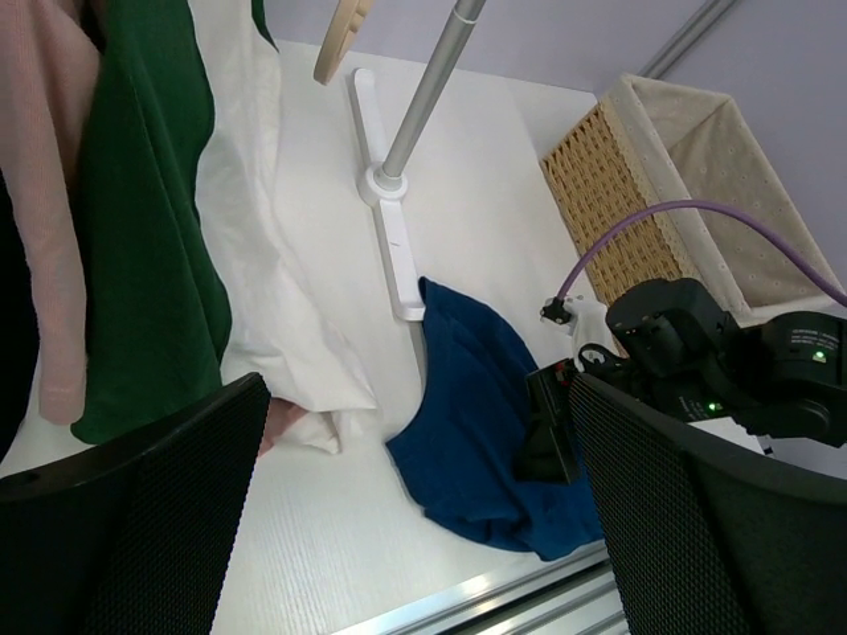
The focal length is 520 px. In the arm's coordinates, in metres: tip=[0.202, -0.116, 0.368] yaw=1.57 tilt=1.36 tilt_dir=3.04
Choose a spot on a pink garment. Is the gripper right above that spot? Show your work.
Pink garment: pixel (48, 58)
Where the gripper would land: (248, 518)
Error right in the picture ≈ -0.117 m
Error up in the picture ≈ 0.083 m
Picture right, in the arm's axes = (cos(yaw), sin(yaw)) = (cos(1.57), sin(1.57)) = (0.001, 1.000)
Picture up, in the arm's axes = (-sin(yaw), cos(yaw)) = (-1.000, 0.001)
Move = error right · picture right + error up · picture up = -0.117 · (0.001, 1.000) + 0.083 · (-1.000, 0.001) = (-0.083, -0.117) m
Target = tip + move = (0.202, -0.116) + (-0.083, -0.117) = (0.119, -0.233) m
Length of the move = √((-0.083)² + (-0.117)²) = 0.143 m
Lined up (within 0.02 m)? 0.143 ≥ 0.02, so no
